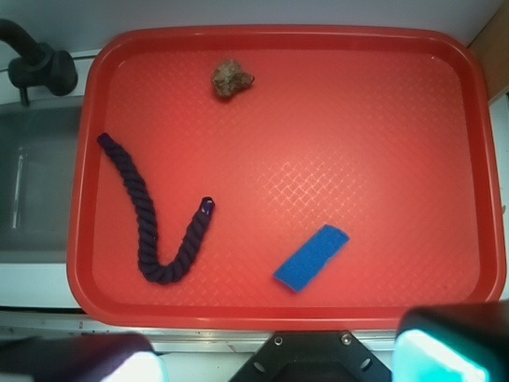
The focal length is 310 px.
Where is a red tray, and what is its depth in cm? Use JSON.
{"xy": [392, 55], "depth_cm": 30.9}
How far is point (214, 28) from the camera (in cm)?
30.1
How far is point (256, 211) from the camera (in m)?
0.293
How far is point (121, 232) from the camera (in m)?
0.290
